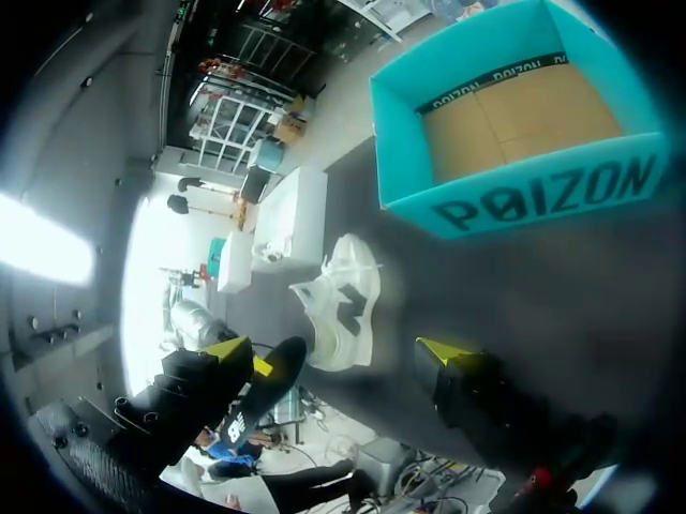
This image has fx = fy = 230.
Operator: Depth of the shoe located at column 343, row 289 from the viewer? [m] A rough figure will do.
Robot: 0.43 metres
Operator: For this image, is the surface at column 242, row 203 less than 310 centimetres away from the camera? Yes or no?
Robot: no
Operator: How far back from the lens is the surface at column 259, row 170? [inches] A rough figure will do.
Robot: 63 inches
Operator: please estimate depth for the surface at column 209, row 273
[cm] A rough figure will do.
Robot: 179 centimetres
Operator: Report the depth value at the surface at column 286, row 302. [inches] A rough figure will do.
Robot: 31 inches
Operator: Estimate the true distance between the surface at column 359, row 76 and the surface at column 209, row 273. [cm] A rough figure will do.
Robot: 271 centimetres
